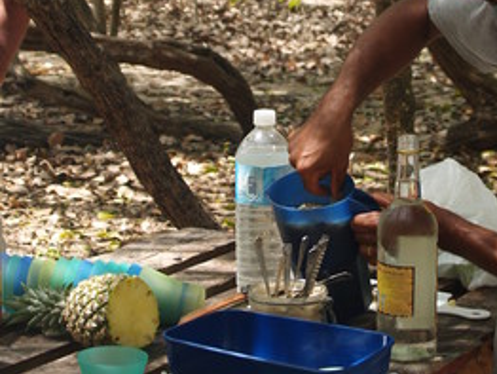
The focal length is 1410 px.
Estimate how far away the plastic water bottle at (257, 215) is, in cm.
273.0
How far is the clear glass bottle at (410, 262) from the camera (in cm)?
239.1
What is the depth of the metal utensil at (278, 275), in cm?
243.8
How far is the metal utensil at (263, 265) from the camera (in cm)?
242.0
